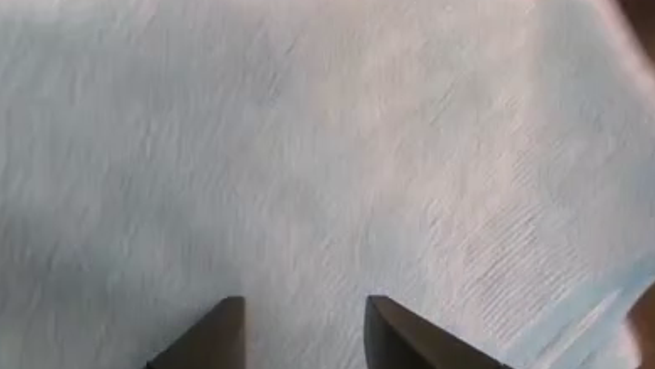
Depth to the spot at <282, 130>, please. 0.133 m
The spot at <489, 103> — depth? 0.182 m
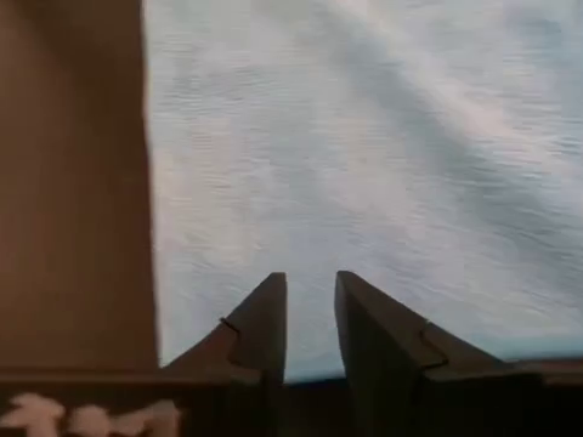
Depth to the spot at <126, 34>, please. 0.200 m
The spot at <471, 112> — depth? 0.166 m
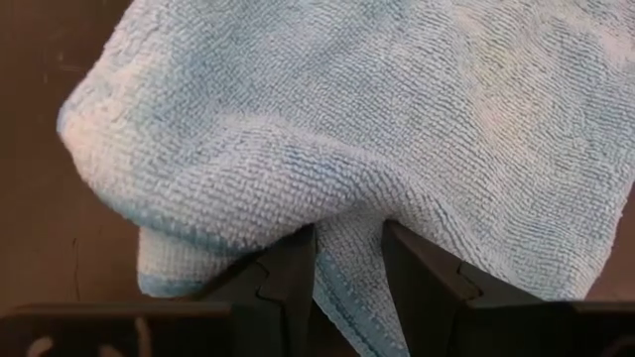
Depth to the spot at <463, 45>, please. 0.119 m
The spot at <341, 59> — depth? 0.107 m
